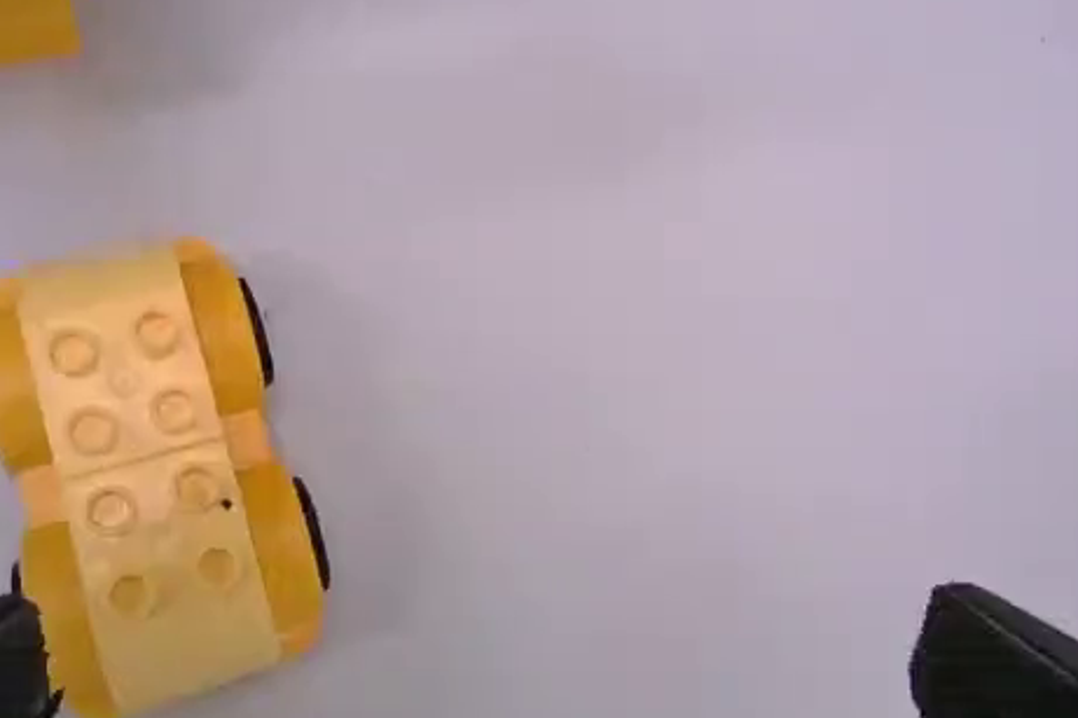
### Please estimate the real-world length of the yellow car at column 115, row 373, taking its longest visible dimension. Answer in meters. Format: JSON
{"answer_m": 0.089}

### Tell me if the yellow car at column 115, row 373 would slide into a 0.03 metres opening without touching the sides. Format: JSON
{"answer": false}

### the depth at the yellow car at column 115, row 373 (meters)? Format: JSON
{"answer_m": 0.179}

